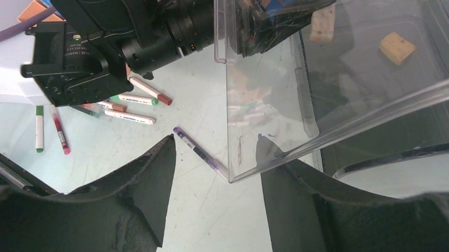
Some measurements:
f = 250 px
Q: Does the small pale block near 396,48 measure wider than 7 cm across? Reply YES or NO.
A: NO
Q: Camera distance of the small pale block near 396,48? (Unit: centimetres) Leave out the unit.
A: 28.2
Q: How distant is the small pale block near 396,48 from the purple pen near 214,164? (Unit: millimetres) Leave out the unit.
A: 298
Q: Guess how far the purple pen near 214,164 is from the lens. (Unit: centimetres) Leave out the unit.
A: 42.3
